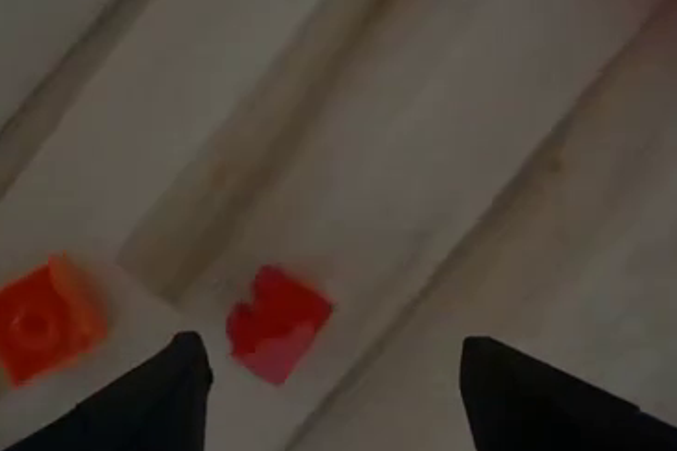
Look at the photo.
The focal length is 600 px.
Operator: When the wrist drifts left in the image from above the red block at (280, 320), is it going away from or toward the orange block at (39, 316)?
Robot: Toward.
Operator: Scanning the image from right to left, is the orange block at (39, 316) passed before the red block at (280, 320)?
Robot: No.
